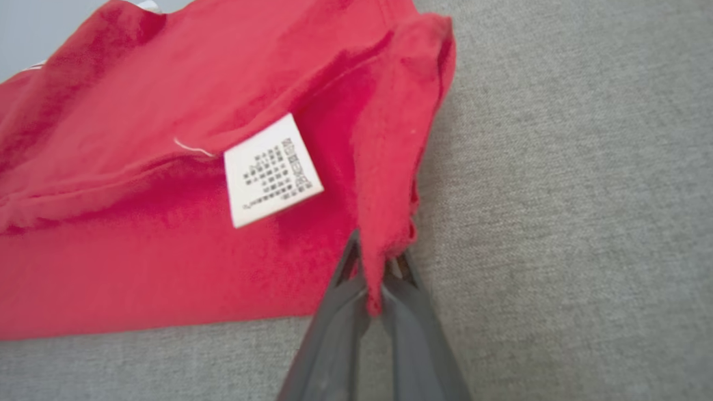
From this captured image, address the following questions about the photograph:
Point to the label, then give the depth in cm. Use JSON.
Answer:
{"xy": [271, 168], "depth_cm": 10.6}

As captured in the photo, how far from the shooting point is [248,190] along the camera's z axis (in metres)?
0.104

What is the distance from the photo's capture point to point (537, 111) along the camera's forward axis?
4.68 inches

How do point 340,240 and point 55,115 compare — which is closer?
point 340,240

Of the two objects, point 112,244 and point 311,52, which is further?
point 311,52

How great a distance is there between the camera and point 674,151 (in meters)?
0.096

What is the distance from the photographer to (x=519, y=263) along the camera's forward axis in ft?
0.308

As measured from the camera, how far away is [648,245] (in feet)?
0.278

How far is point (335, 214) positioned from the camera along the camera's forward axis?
122 mm

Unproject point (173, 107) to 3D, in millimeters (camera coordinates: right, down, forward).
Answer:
(-98, -50, 191)

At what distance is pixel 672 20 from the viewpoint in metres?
0.124

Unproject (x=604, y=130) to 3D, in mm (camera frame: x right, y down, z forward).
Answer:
(84, -24, 107)

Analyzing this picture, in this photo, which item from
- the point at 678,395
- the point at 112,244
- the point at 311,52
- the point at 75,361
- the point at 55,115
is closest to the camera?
the point at 678,395

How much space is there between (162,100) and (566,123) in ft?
0.677

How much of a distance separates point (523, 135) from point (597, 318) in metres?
0.065

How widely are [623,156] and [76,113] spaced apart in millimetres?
303

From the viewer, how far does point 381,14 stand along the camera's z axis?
182 mm

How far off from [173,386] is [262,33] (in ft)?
0.626
